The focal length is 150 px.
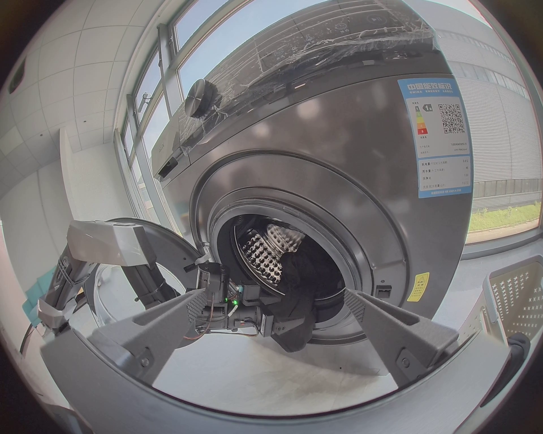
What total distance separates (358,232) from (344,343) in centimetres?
27.8

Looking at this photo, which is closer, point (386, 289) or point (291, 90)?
point (291, 90)

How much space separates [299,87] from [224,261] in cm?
37.3

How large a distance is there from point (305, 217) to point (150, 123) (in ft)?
8.717

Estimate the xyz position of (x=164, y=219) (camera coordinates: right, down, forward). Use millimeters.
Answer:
(-1709, 37, 2016)

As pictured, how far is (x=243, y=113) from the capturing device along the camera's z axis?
0.149 m

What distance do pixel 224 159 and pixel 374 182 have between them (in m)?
0.189

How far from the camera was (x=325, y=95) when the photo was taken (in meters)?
0.105

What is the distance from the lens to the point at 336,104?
0.105 meters

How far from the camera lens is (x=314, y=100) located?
11.2 cm

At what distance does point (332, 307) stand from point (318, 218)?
23.4 centimetres

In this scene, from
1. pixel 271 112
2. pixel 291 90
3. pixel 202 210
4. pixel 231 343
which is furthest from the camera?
pixel 231 343

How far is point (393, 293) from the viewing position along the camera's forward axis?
150 millimetres

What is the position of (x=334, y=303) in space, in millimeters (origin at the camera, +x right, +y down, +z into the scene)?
(139, 192, 281)

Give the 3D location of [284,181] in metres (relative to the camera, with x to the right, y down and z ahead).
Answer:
(0.015, -0.042, 0.172)

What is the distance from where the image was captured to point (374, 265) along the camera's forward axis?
156 millimetres

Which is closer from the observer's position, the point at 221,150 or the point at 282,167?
the point at 282,167

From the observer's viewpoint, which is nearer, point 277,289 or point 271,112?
point 271,112

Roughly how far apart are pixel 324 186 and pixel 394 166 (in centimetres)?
7.2

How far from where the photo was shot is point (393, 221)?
0.402 ft

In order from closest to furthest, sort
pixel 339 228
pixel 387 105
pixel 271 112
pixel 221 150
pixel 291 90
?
pixel 387 105, pixel 291 90, pixel 271 112, pixel 339 228, pixel 221 150

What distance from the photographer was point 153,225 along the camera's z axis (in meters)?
0.299

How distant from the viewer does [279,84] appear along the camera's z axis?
0.116 metres
